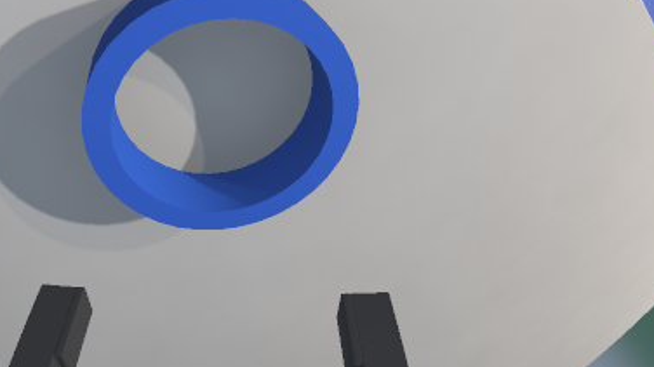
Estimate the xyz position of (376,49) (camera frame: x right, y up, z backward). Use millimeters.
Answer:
(20, 52, -182)

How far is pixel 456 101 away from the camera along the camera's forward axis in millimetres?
213

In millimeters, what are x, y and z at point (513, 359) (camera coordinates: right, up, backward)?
(214, -196, -484)

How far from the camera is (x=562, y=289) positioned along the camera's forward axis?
0.405 m

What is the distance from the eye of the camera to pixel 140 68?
0.154m

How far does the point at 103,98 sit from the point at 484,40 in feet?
0.516

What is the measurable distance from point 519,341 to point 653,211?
18.7cm

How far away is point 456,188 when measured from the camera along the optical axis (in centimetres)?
25.3

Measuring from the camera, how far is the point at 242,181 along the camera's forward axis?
0.190 meters

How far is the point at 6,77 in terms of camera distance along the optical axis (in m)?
0.137

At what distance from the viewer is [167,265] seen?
0.721 ft

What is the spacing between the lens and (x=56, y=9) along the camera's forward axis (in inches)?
5.12

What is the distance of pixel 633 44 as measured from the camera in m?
0.233

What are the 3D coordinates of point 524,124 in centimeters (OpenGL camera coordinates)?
(10.7, 3.0, -24.0)
